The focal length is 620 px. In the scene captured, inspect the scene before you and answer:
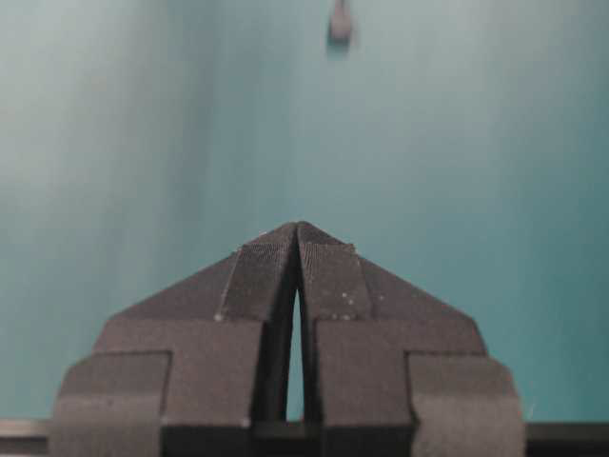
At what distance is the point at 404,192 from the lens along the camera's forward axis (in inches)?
16.80

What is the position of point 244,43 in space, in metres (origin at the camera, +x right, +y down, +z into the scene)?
(-0.045, -0.153, 0.488)

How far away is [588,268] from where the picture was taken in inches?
15.53

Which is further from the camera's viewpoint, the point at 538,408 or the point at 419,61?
the point at 419,61

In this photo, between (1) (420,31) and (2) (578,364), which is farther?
(1) (420,31)

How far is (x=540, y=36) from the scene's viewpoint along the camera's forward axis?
1.627ft

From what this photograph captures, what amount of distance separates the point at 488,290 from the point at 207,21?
0.990 feet

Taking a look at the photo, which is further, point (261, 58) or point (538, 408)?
point (261, 58)

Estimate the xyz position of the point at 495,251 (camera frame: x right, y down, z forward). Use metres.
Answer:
(0.127, 0.010, 0.402)

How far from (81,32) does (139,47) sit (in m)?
0.049

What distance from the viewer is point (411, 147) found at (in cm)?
44.6

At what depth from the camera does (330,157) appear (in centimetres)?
44.1

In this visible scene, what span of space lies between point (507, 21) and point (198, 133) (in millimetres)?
269

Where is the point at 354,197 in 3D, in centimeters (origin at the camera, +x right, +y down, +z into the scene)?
(3.7, -2.7, 42.4)

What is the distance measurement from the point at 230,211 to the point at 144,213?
57mm

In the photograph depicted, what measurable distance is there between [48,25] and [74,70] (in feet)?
0.182

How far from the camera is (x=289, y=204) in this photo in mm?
420

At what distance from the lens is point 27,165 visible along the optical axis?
0.426 metres

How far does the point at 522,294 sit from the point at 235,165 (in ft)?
0.687

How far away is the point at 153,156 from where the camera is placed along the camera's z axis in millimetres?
433

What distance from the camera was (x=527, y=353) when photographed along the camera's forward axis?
36.6 centimetres
